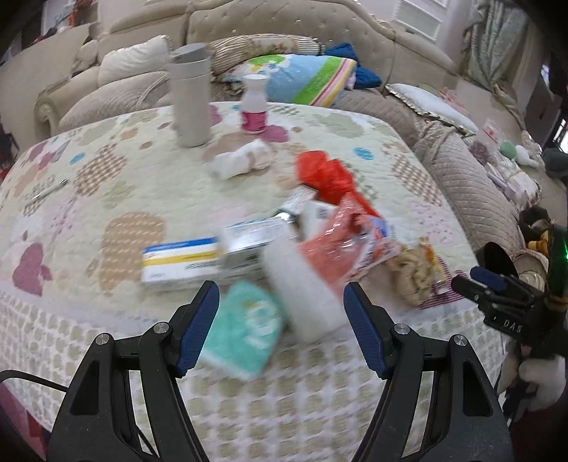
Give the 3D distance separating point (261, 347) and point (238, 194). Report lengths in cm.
18.9 cm
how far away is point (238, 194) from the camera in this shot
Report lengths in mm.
276 mm
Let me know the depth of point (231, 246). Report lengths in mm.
174 mm
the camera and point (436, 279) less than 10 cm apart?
no
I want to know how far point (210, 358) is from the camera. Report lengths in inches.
5.6 in
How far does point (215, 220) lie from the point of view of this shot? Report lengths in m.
0.249 m
